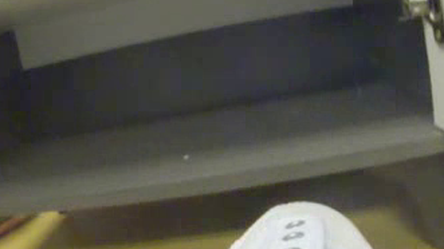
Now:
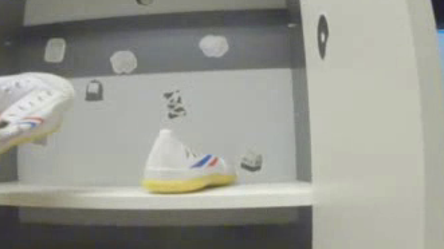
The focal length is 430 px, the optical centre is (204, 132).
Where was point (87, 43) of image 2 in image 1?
out of view
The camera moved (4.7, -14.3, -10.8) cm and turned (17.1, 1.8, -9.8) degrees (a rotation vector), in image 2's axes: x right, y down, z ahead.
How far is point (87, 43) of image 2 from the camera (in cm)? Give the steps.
Same point in image 1: out of view, so can't triangulate
Estimated depth: about 74.1 cm
